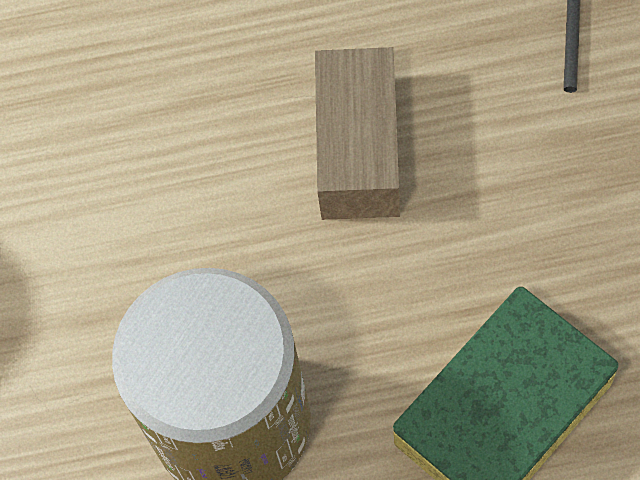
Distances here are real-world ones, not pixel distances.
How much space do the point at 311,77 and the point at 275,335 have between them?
0.207 metres

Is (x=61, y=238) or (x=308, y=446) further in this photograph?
(x=61, y=238)

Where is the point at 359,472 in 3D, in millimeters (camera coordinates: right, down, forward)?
(18, 107, 720)

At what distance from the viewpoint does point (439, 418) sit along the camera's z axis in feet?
2.285

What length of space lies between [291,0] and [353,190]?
132 mm

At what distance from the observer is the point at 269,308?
0.635 meters

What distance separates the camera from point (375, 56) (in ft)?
2.499

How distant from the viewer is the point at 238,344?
2.069 feet

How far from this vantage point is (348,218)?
76.7 cm

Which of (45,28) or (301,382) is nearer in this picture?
(301,382)

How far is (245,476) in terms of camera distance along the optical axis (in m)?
0.680

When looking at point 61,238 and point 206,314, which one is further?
point 61,238

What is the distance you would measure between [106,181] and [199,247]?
6.0cm

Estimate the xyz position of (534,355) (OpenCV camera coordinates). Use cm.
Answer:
(9.6, 5.2, 70.5)

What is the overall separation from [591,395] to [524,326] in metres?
0.043

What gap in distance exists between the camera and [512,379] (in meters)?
0.701

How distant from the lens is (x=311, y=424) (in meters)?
0.730

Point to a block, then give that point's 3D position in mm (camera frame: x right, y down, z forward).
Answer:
(356, 133), at (17, -51, 747)
